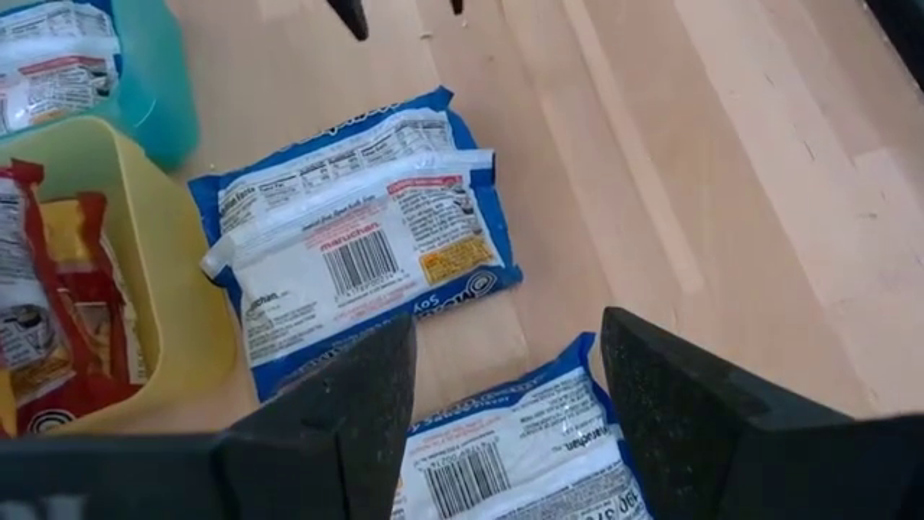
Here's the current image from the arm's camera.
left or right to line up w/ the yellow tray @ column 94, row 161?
left
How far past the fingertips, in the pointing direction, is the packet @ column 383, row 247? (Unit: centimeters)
10.7
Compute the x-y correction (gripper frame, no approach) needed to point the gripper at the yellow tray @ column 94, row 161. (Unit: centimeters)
left 18.1, up 2.2
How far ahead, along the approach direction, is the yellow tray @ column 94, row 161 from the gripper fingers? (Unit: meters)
0.121
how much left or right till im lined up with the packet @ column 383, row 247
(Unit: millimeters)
left 46
